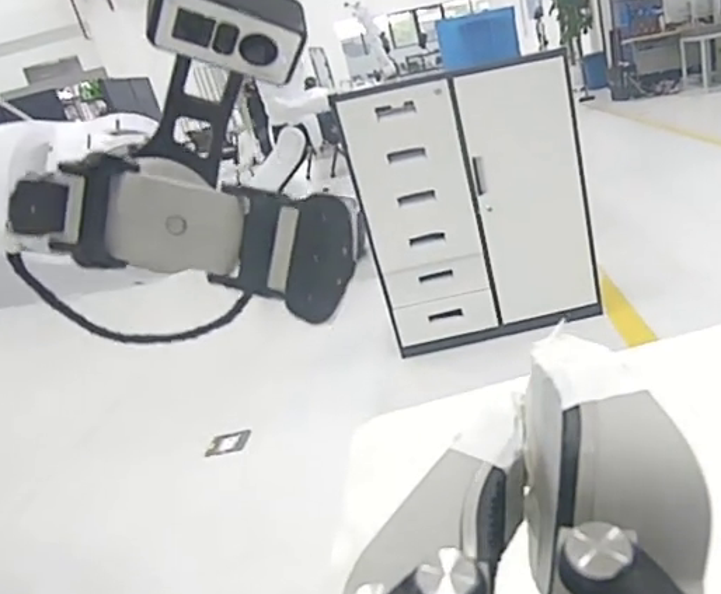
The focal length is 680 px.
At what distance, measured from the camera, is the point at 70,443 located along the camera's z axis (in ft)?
8.202

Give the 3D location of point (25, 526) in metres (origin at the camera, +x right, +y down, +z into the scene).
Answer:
(-0.965, 0.658, 2.061)

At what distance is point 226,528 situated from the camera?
180.5 cm

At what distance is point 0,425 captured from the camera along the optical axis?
2.795m

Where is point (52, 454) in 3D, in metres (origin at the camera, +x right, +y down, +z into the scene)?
(-1.032, 0.527, 2.438)

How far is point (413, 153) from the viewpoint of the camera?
210.2 cm

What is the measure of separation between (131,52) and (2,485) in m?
5.123

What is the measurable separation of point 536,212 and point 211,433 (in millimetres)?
1298

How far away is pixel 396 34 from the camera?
6012 millimetres

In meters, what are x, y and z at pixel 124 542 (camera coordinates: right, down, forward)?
(-0.623, 0.649, 1.860)

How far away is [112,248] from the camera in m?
0.316

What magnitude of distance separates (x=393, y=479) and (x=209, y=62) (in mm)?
322

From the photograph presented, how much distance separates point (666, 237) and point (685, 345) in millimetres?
2481

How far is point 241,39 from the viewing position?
340mm

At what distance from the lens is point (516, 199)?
2119 millimetres

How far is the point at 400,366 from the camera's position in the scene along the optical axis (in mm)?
2413
